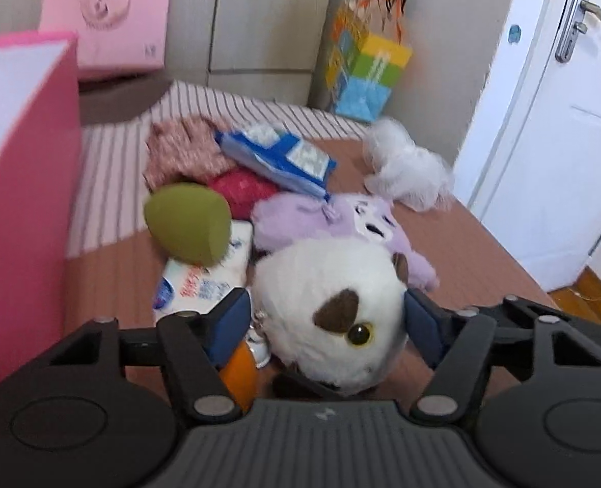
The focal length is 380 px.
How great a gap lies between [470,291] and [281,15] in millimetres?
996

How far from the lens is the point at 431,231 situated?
12.19 inches

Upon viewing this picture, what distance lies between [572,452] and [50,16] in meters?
0.980

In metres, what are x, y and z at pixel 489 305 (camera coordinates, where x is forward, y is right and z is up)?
(0.252, 0.137, -0.047)

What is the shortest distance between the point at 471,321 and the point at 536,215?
975 millimetres

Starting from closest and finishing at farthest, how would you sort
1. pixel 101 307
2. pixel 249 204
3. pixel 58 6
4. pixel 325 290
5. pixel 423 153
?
pixel 325 290 → pixel 101 307 → pixel 249 204 → pixel 423 153 → pixel 58 6

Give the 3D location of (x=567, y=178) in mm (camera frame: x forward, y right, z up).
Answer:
(817, 704, 158)

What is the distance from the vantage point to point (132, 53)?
2.335ft

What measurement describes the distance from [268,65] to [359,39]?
1.409 ft

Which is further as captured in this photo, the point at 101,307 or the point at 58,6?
the point at 58,6

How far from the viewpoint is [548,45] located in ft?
1.754

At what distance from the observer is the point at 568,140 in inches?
28.45

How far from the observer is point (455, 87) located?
63.3 cm

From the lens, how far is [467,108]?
616mm

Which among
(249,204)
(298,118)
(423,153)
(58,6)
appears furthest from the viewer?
(58,6)

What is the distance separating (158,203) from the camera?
0.194 metres

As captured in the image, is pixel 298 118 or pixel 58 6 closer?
pixel 298 118

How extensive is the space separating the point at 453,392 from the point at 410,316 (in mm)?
70

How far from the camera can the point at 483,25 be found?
53.5 cm

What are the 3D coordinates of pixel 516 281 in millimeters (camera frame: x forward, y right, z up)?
(279, 178, -35)

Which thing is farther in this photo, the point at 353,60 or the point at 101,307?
the point at 353,60

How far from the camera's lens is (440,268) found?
0.896 ft

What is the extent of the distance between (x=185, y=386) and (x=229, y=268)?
13.9 centimetres
